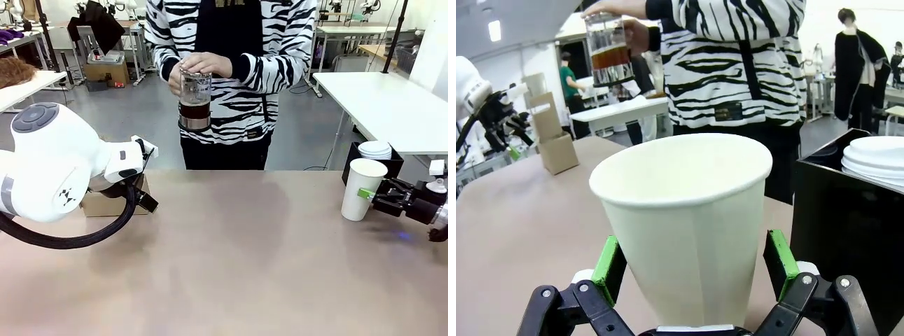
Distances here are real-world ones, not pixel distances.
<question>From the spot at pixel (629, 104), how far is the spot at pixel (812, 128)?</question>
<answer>Just about 3.03 meters.</answer>
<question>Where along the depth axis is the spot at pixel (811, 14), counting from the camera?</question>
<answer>Close to 3.89 meters.</answer>
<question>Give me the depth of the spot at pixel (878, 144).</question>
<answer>Somewhere near 0.14 meters.</answer>
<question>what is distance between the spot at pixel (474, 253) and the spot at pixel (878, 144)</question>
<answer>My estimate is 0.57 meters.</answer>
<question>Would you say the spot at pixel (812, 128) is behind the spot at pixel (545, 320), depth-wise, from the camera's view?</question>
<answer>yes</answer>
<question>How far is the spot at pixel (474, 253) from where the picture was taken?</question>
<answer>I'd estimate 0.33 meters.</answer>
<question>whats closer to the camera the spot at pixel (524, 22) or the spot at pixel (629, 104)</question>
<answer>The spot at pixel (629, 104), by the look of it.</answer>
